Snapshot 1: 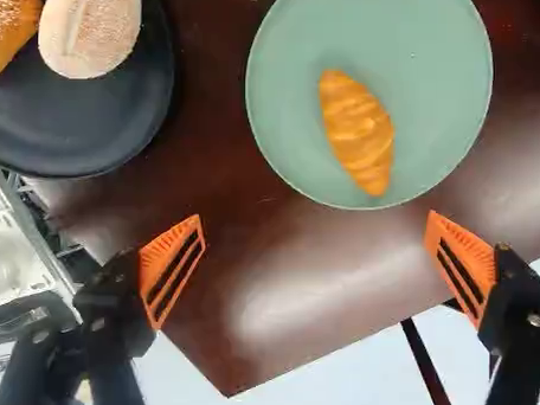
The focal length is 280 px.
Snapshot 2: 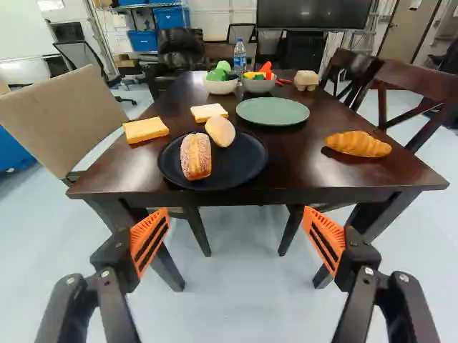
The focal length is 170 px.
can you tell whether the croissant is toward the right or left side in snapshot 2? Right.
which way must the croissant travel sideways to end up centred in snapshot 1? Left.
